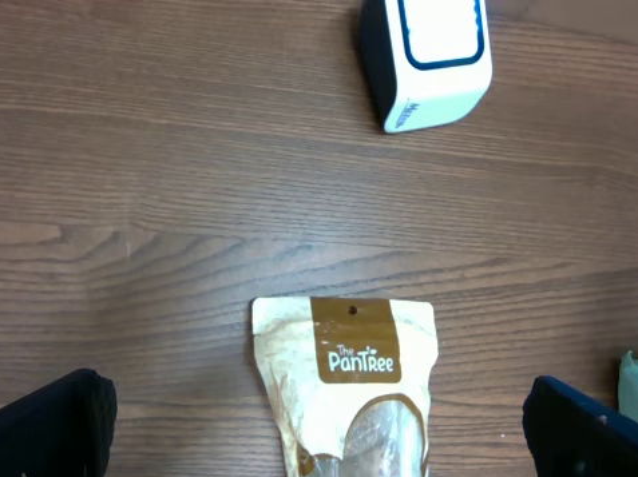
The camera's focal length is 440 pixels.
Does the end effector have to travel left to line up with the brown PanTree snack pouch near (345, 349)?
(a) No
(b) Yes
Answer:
(a)
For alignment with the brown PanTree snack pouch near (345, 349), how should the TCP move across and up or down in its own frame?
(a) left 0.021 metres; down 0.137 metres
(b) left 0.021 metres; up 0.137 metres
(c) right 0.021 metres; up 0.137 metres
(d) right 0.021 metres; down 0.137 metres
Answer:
(d)
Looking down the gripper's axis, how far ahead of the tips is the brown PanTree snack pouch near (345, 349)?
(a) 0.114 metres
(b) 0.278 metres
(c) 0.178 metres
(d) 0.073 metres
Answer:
(c)
